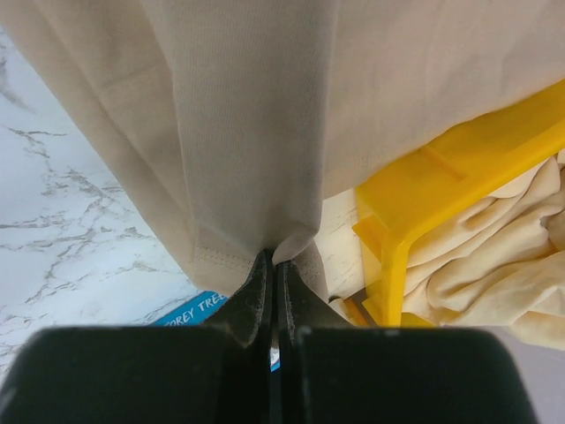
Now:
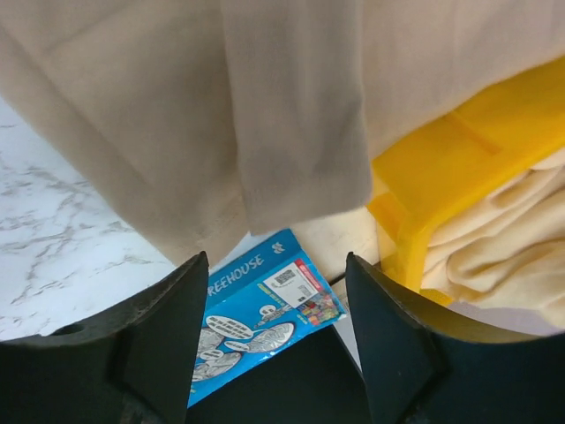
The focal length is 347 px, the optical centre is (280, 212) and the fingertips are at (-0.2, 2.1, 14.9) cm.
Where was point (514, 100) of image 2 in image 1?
[477, 137]
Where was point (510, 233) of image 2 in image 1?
[480, 254]
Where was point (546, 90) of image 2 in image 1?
[502, 130]
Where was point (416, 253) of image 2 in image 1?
[396, 268]
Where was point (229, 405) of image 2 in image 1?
out of view
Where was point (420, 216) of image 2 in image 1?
[398, 231]
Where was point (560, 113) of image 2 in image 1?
[513, 148]
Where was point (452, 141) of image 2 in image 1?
[426, 170]
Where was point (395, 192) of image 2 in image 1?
[378, 213]
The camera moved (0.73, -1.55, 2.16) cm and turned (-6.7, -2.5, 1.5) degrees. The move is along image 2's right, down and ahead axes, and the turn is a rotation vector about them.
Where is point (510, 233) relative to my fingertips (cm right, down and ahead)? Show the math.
Match in image 1: (480, 254)
Lens distortion: small
Without the rotation = (480, 254) rotated by (6.7, 2.5, -1.5) degrees = (500, 208)
Parallax in y = 208 - 233 = -25 px
Pixels from centre = 208 - 212 = -4 px
Depth = (focal length * move down - pixels from centre * move ahead) / parallax = (347 * (-1.55) - (-4) * 2.16) / (-25) = (-537.85 - (-8.64)) / (-25) = -529.21 / (-25) = 21.2 cm
Right of the camera = (x - centre x) * depth / focal length = (510 - 280) * 21.2 / 347 = 14.1 cm
Down from the camera = (y - centre y) * depth / focal length = (233 - 212) * 21.2 / 347 = 1.3 cm
From the fingertips = (right, down, depth) - fingertips = (14.1, 1.3, 21.2) - (-0.2, 2.1, 14.9) = (14.3, -0.8, 6.3) cm
Is that point where the fingertips would close? no
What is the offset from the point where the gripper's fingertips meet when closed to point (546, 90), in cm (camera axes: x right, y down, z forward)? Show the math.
Match in image 1: (502, 130)
Lens distortion: small
Without the rotation = (502, 130) rotated by (6.7, 2.5, -1.5) degrees = (530, 76)
Parallax in x = 530 - 546 = -16 px
Pixels from centre = 530 - 280 = 250 px
Depth = (focal length * move right - pixels from centre * move ahead) / parallax = (347 * 0.73 - 250 * 2.16) / (-16) = (253.31 - 540) / (-16) = -286.69 / (-16) = 17.9 cm
Right of the camera ≈ 13.9 cm
Down from the camera ≈ -6.4 cm
From the fingertips = (right, down, depth) - fingertips = (13.9, -6.4, 17.9) - (-0.2, 2.1, 14.9) = (14.1, -8.5, 3.0) cm
Is that point where the fingertips would close? no
